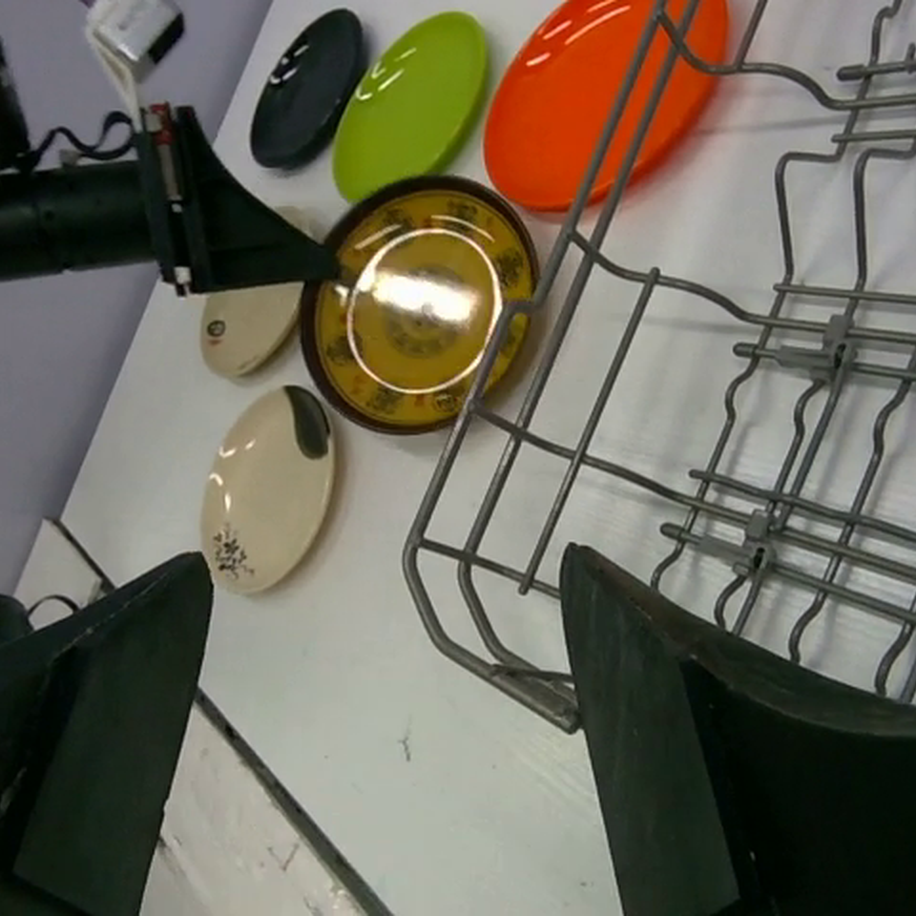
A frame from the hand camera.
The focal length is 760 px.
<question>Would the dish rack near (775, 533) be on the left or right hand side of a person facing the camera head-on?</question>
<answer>left</answer>
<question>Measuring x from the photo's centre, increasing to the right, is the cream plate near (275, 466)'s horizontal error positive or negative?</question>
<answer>negative</answer>
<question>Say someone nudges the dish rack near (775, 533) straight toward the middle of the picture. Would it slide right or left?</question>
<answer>left</answer>
